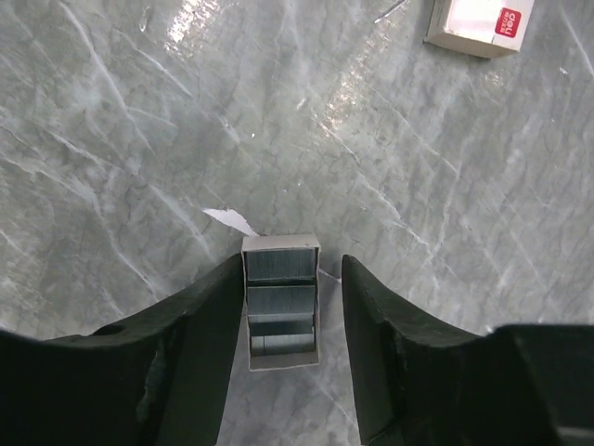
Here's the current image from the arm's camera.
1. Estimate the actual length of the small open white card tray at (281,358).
~5.5 cm.
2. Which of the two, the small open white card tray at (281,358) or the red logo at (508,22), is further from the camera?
The small open white card tray.
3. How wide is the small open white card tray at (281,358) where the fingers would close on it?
~2.9 cm.
